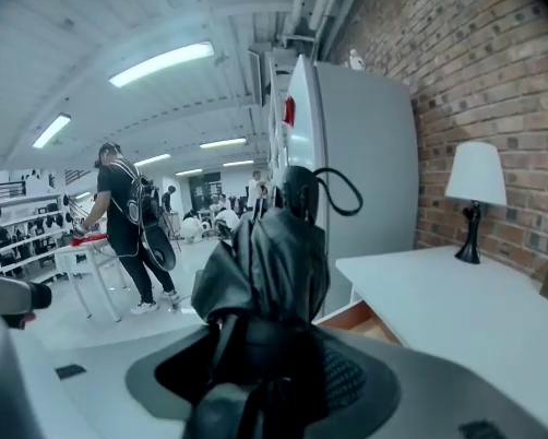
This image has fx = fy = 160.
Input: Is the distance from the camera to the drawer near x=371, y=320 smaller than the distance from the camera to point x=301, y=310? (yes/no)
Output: no
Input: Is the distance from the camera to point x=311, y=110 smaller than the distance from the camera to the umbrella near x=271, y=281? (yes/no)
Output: no
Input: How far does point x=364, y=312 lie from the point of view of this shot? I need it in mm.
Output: roughly 459 mm
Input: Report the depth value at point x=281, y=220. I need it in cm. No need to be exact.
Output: roughly 10 cm
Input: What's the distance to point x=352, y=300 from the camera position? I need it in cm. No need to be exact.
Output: roughly 47 cm
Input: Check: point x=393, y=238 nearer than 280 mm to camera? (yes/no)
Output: no
